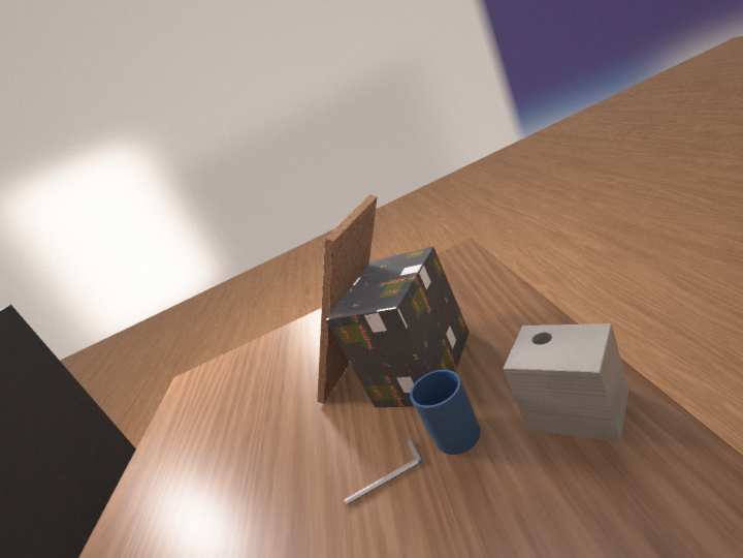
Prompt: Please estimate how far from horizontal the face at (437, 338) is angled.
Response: Approx. 90 degrees.

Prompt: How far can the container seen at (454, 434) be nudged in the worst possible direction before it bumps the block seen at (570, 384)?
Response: Approx. 3.6 cm.

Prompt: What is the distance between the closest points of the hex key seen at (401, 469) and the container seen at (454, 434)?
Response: Approx. 1.5 cm.

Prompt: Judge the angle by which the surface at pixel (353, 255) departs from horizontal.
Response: Approx. 57 degrees.

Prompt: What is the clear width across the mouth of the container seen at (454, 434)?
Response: Approx. 3.9 cm.

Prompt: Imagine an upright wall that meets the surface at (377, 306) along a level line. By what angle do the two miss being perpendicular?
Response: Approx. 1 degree.

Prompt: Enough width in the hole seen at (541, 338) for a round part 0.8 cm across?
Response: Yes.

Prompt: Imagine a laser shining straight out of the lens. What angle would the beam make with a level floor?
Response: Approx. 21 degrees.

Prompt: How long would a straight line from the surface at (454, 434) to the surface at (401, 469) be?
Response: Approx. 5.5 cm.

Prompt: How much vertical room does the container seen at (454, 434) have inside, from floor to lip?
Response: Approx. 5.1 cm.

